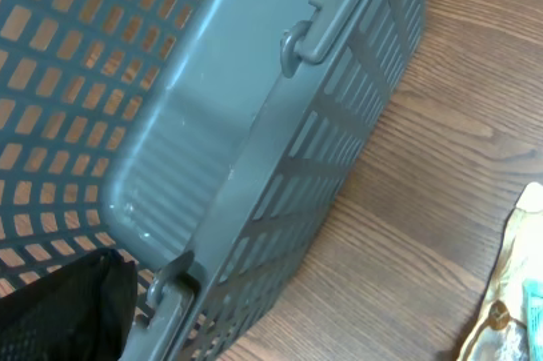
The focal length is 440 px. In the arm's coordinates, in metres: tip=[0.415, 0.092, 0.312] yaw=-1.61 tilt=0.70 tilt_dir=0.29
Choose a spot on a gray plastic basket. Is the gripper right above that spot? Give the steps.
Gray plastic basket: at (164, 27)
Spot straight below the gripper: (425, 227)
Error right in the picture ≈ -0.249 m
Error up in the picture ≈ 0.192 m
Picture right, in the arm's axes = (cos(yaw), sin(yaw)) = (cos(-1.61), sin(-1.61)) = (-0.039, -0.999)
Picture up, in the arm's axes = (-sin(yaw), cos(yaw)) = (0.999, -0.039)
Move = error right * picture right + error up * picture up = -0.249 * (-0.039, -0.999) + 0.192 * (0.999, -0.039) = (0.202, 0.241) m
Target = tip + move = (0.415, 0.092) + (0.202, 0.241) = (0.617, 0.333) m
Distance to move = sqrt(0.202^2 + 0.241^2) = 0.314 m
Lined up (within 0.02 m)? 0.314 >= 0.02, so no
